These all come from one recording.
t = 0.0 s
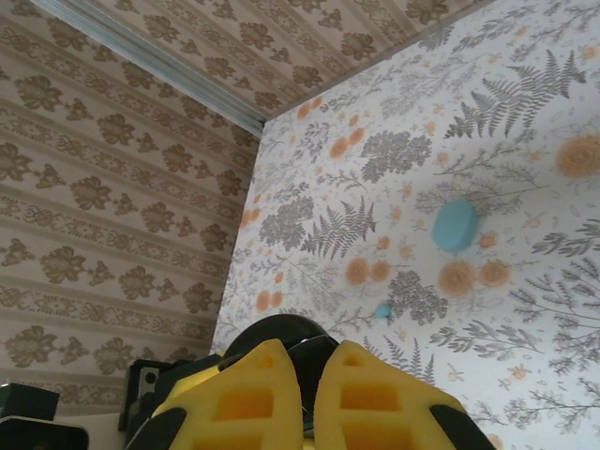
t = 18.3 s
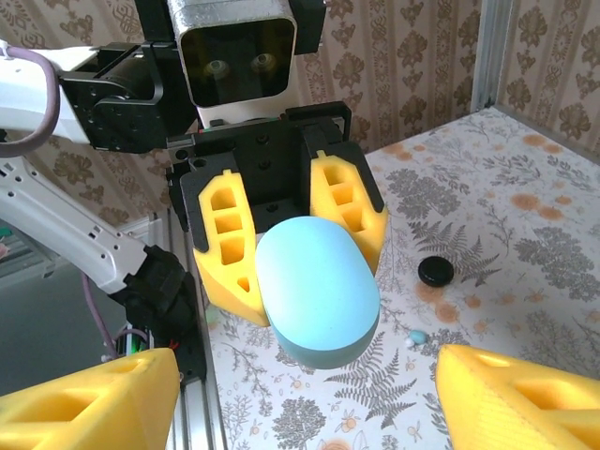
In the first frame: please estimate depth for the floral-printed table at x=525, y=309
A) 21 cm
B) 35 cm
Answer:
B
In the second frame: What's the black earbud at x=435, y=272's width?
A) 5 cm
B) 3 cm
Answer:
A
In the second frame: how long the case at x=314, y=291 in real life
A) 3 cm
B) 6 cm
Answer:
B
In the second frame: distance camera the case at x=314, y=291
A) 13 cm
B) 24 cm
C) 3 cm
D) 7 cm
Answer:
A
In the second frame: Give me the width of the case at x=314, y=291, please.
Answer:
4 cm.
